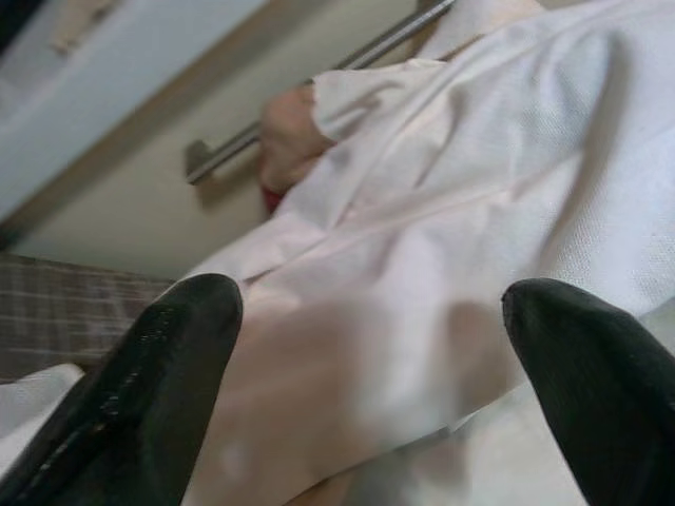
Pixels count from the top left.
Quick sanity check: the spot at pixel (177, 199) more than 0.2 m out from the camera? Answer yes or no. yes
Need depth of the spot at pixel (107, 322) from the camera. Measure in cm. about 32.7 cm
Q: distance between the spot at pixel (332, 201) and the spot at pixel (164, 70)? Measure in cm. about 13.1 cm
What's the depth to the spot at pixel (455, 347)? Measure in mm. about 146 mm
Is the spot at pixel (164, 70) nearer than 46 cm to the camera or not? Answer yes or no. yes
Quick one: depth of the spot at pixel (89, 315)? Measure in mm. about 322 mm
